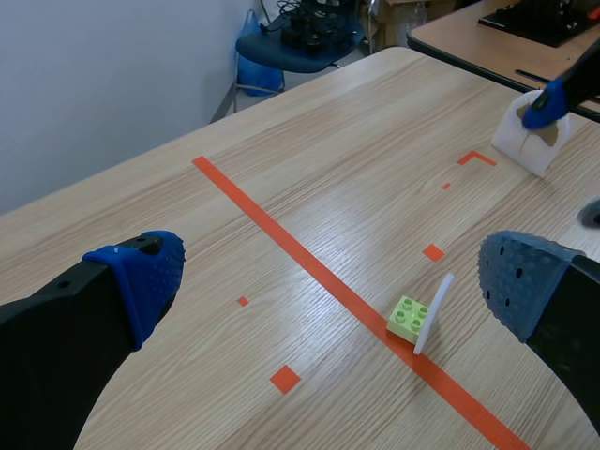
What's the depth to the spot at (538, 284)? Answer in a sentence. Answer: In camera coordinates, the spot at (538, 284) has a depth of 8.8 centimeters.
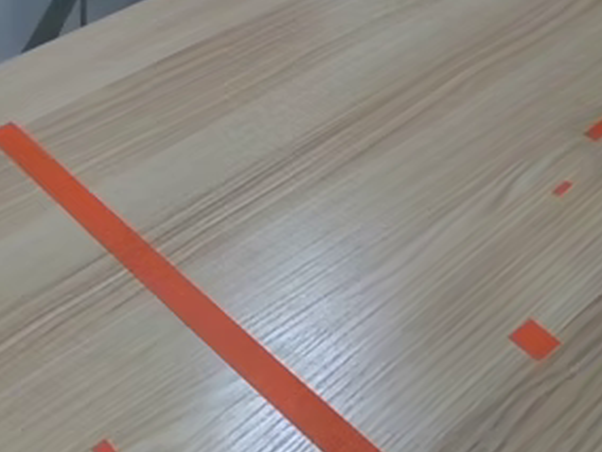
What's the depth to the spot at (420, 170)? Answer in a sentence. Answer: In camera coordinates, the spot at (420, 170) has a depth of 51.8 centimeters.
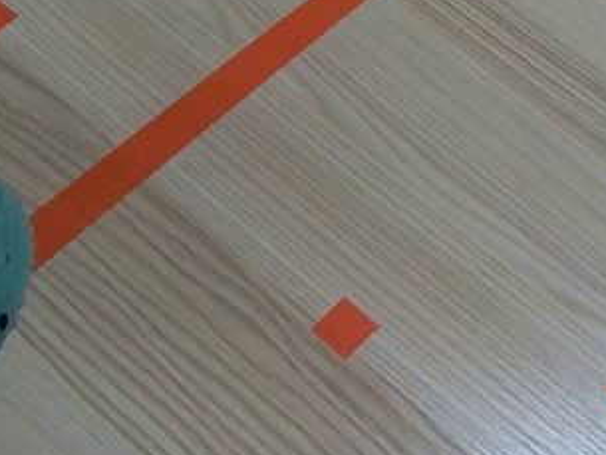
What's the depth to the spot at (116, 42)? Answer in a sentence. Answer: In camera coordinates, the spot at (116, 42) has a depth of 37.1 centimeters.
